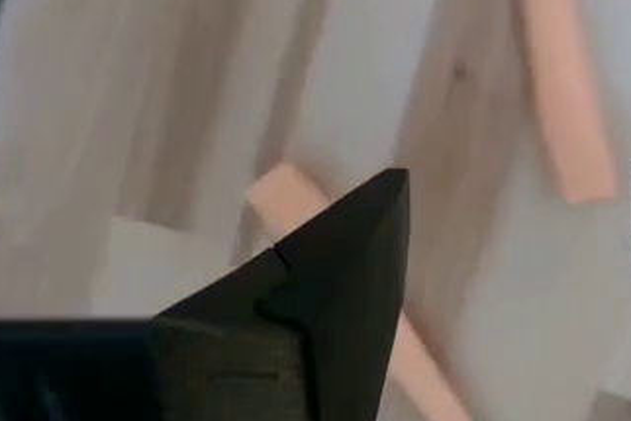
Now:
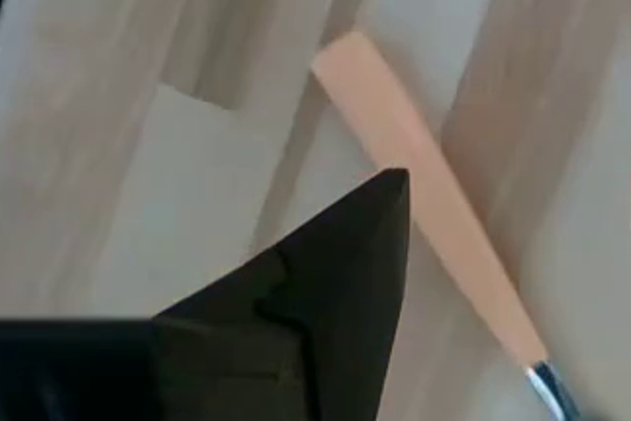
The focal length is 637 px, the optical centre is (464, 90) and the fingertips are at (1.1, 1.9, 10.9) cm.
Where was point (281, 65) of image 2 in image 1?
[222, 192]
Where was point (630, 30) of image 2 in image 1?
[527, 145]
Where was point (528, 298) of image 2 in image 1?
[454, 379]
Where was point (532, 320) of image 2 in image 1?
[458, 398]
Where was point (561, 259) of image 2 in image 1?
[480, 346]
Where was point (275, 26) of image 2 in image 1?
[214, 159]
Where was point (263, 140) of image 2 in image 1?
[210, 260]
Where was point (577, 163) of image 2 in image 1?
[487, 265]
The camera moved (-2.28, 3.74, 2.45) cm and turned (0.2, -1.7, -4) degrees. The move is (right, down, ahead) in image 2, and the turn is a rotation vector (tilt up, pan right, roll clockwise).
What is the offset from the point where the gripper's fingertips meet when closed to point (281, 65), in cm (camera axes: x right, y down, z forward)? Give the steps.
Same point in image 1: (222, 192)
Lens distortion: small
With the camera's turn undone = (222, 192) rotated by (-0.2, 1.7, 4) degrees = (237, 177)
Shift in y = 177 - 65 = 112 px
Pixels from centre = 177 - 90 = 87 px
Depth = (focal length * move down - pixels from centre * move ahead) / shift = (637 * 3.74 - 87 * 2.45) / 112 = (2382.38 - 213.15) / 112 = 2169.23 / 112 = 19.4 cm
Right of the camera = (x - centre x) * depth / focal length = (281 - 464) * 19.4 / 637 = -5.6 cm
Down from the camera = (y - centre y) * depth / focal length = (65 - 90) * 19.4 / 637 = -0.8 cm
Offset = (right, down, depth) - fingertips = (-5.6, -0.8, 19.4) - (1.1, 1.9, 10.9) = (-6.7, -2.7, 8.5) cm
Between the fingers? no
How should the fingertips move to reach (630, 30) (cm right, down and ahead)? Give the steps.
Same point in image 1: (527, 145)
Lens distortion: small
With the camera's turn undone = (527, 145) rotated by (-0.2, 1.7, 4) degrees = (542, 152)
Shift in y = 152 - 30 = 122 px
Pixels from centre = 152 - 90 = 62 px
Depth = (focal length * move down - pixels from centre * move ahead) / shift = (637 * 3.74 - 62 * 2.45) / 122 = (2382.38 - 151.9) / 122 = 2230.48 / 122 = 18.3 cm
Right of the camera = (x - centre x) * depth / focal length = (630 - 464) * 18.3 / 637 = 4.8 cm
Down from the camera = (y - centre y) * depth / focal length = (30 - 90) * 18.3 / 637 = -1.7 cm
Offset = (right, down, depth) - fingertips = (4.8, -1.7, 18.3) - (1.1, 1.9, 10.9) = (3.7, -3.6, 7.4) cm
Between the fingers? no
